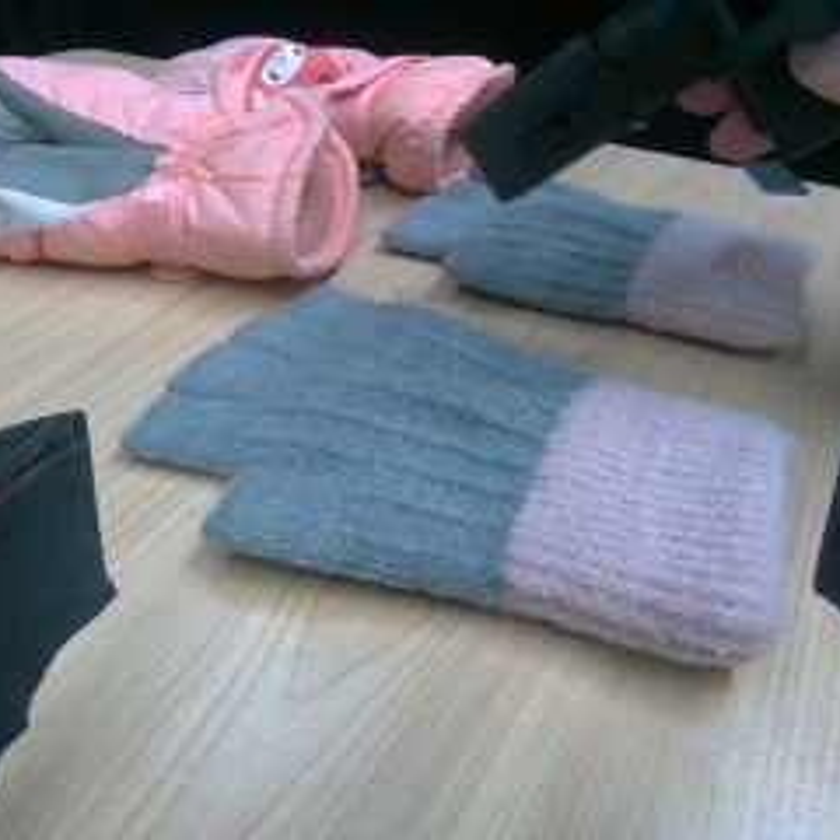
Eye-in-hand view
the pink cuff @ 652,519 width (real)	5.0 cm.
